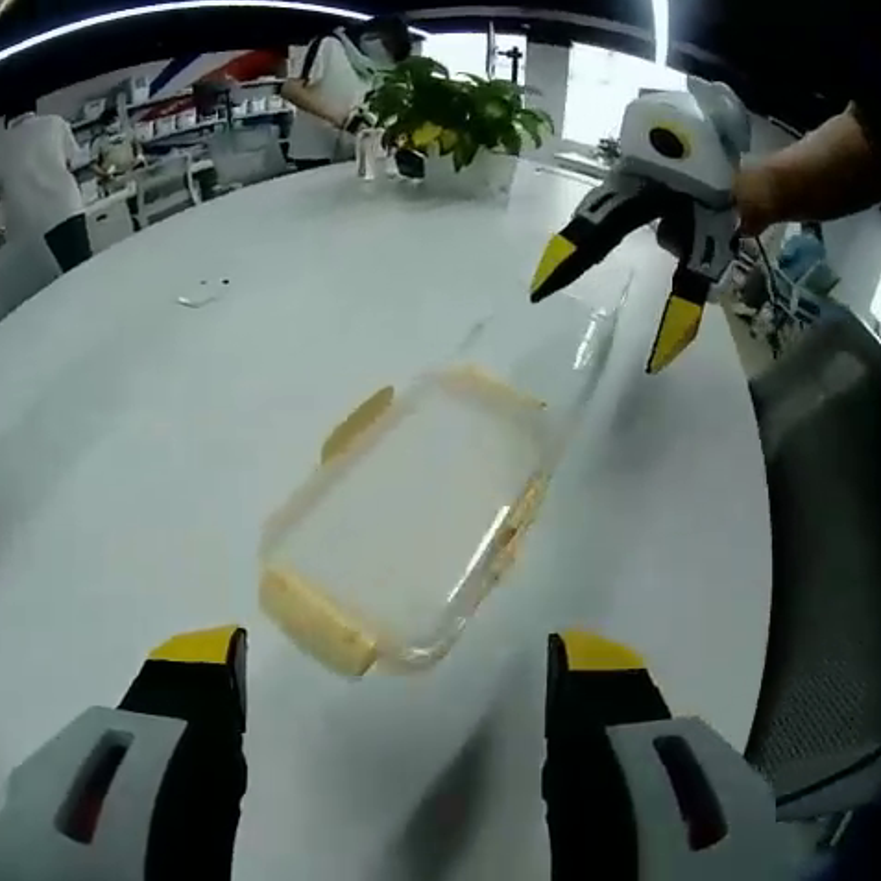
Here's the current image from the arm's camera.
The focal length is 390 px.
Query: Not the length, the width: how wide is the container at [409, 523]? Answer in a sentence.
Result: I'd estimate 4.5 inches.
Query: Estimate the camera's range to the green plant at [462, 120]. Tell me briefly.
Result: Around 20.9 inches.
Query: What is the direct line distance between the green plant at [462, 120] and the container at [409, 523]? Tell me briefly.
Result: Roughly 29.3 inches.
